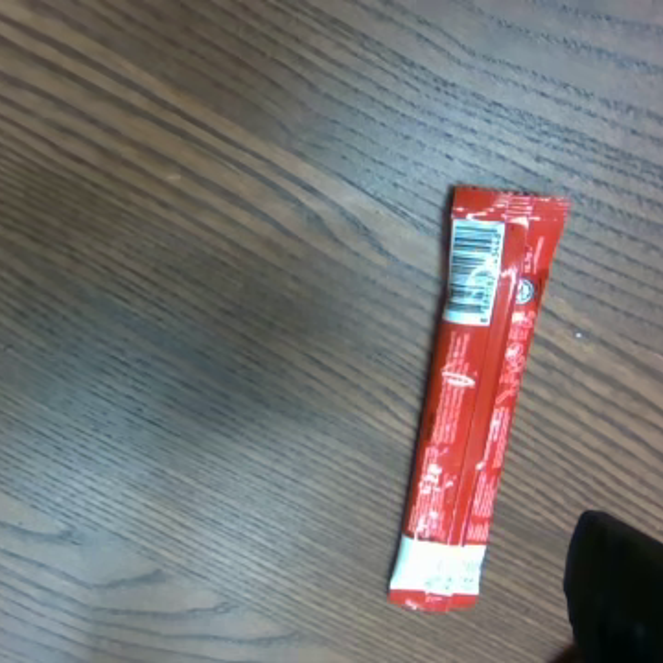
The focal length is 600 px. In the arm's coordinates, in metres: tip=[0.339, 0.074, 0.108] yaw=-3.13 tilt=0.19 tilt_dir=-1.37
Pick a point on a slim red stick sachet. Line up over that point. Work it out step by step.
Slim red stick sachet: pixel (507, 223)
Spot straight below the gripper: (252, 339)
Offset right in the image ~ 0.080 m
Offset up in the image ~ 0.042 m
Image right, in the arm's axes = (cos(yaw), sin(yaw)) = (cos(-3.13), sin(-3.13)) = (-1.000, -0.012)
Image up, in the arm's axes = (-sin(yaw), cos(yaw)) = (0.012, -1.000)
Move = offset right * image right + offset up * image up = 0.080 * (-1.000, -0.012) + 0.042 * (0.012, -1.000) = (-0.079, -0.043) m
Goal = tip + move = (0.339, 0.074) + (-0.079, -0.043) = (0.260, 0.031) m
Distance to move = sqrt((-0.079)**2 + (-0.043)**2) = 0.090 m
Already lined up (within 0.02 m)? 0.090 >= 0.02, so no
